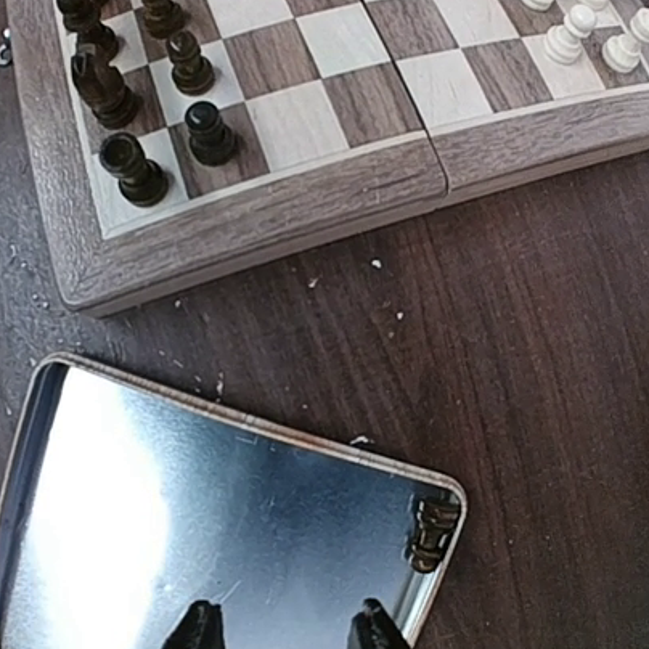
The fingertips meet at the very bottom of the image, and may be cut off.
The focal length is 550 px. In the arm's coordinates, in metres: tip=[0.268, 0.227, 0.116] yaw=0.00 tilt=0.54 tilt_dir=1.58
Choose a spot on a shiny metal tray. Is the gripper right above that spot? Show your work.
Shiny metal tray: at (151, 500)
Spot straight below the gripper: (285, 515)
Gap right in the image ≈ -0.051 m
Gap up in the image ≈ 0.005 m
Image right, in the arm's axes = (cos(yaw), sin(yaw)) = (cos(0.00), sin(0.00)) = (1.000, 0.000)
Image up, in the arm's axes = (-sin(yaw), cos(yaw)) = (0.000, 1.000)
Move = gap right · image right + gap up · image up = -0.051 · (1.000, 0.000) + 0.005 · (0.000, 1.000) = (-0.051, 0.005) m
Goal = tip + move = (0.268, 0.227) + (-0.051, 0.005) = (0.217, 0.232) m
Distance to move = √((-0.051)² + 0.005²) = 0.051 m
Lined up (within 0.02 m)? 0.051 ≥ 0.02, so no
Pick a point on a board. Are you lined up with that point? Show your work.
Board: at (387, 87)
Spot straight below the gripper: (285, 515)
Gap right in the image ≈ 0.040 m
Gap up in the image ≈ 0.155 m
Image right, in the arm's axes = (cos(yaw), sin(yaw)) = (cos(0.00), sin(0.00)) = (1.000, 0.000)
Image up, in the arm's axes = (-sin(yaw), cos(yaw)) = (0.000, 1.000)
Move = gap right · image right + gap up · image up = 0.040 · (1.000, 0.000) + 0.155 · (0.000, 1.000) = (0.040, 0.155) m
Goal = tip + move = (0.268, 0.227) + (0.040, 0.155) = (0.308, 0.382) m
Distance to move = √(0.040² + 0.155²) = 0.160 m
Lined up (within 0.02 m)? 0.160 ≥ 0.02, so no
